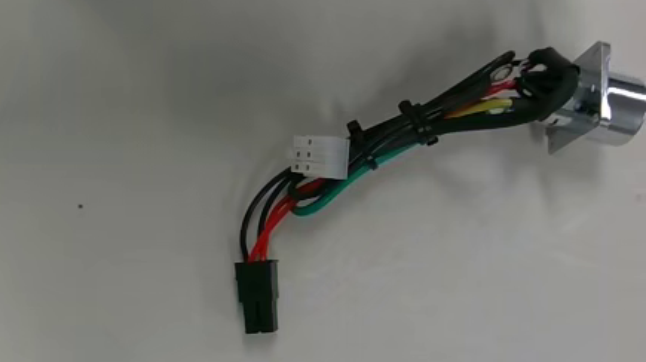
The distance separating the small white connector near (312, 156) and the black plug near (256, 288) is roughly 5.5cm.
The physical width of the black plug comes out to 1.3cm.
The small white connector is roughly 1.4cm across.
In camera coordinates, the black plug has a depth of 21.1cm.
